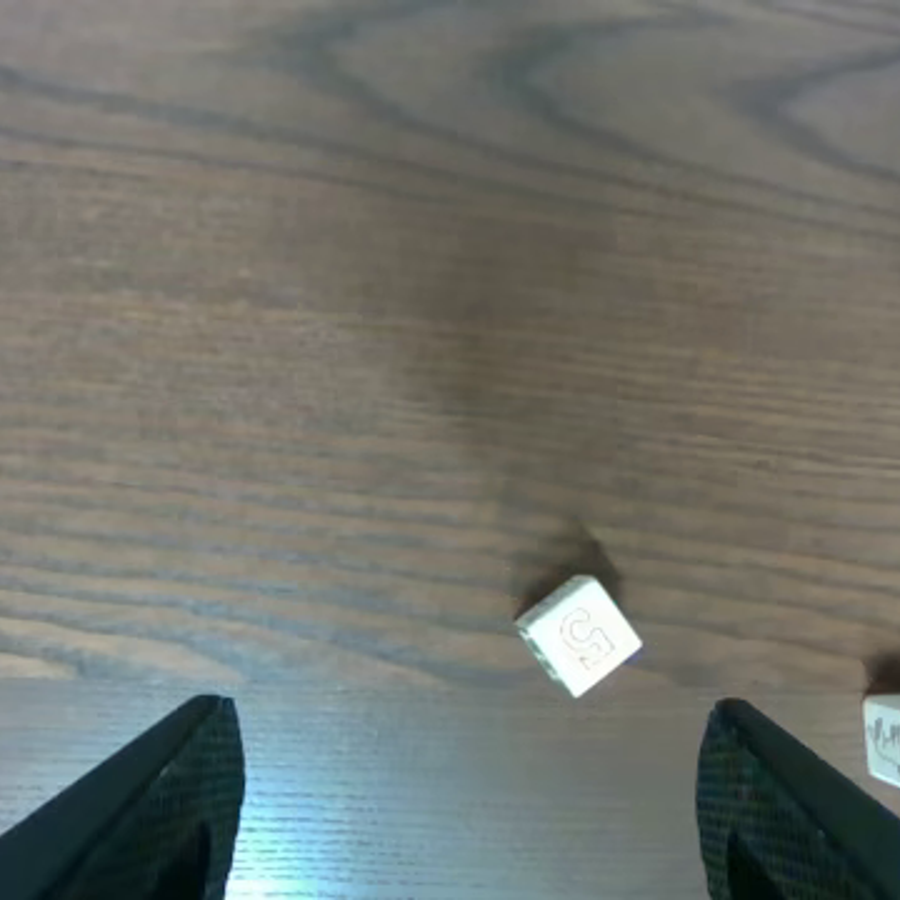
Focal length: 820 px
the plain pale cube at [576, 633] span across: 3.2 cm
